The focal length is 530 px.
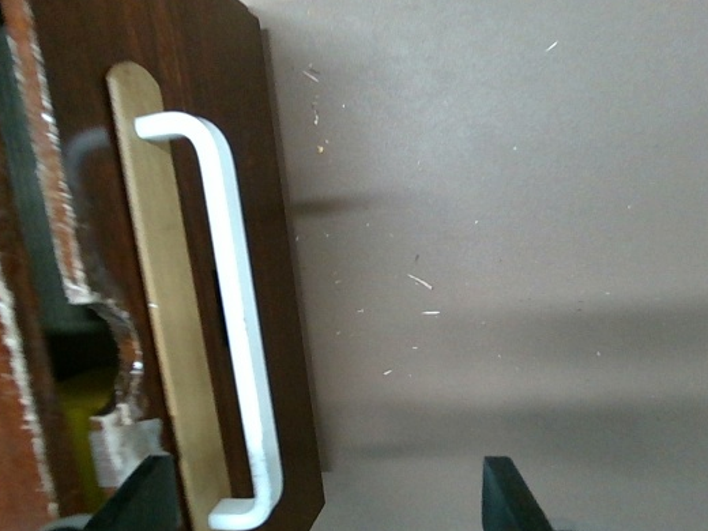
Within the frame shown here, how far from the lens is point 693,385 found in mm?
299

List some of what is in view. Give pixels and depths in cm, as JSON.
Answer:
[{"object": "handle", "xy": [240, 313], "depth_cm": 19.4}]

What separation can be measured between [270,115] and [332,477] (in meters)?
0.251

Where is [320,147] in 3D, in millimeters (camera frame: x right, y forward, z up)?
(-21, 338, 74)

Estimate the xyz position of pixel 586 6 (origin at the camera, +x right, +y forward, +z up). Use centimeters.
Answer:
(12.2, 28.9, 13.7)

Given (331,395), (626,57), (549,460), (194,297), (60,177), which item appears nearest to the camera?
(60,177)

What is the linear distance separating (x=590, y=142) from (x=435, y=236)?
0.324ft

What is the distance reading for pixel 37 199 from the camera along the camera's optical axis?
0.170 m

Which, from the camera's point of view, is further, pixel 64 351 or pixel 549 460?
pixel 549 460

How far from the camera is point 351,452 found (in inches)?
14.28

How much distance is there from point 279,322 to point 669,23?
0.261 m

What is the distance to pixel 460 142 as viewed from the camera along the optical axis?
31.5cm

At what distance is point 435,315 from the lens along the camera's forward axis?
1.095 feet

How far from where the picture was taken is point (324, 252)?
34.7 centimetres

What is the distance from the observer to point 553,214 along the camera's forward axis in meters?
0.307

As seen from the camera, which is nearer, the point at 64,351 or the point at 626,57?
the point at 64,351

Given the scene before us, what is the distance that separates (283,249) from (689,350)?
0.242 m

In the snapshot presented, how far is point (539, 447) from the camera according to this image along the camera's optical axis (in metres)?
0.327
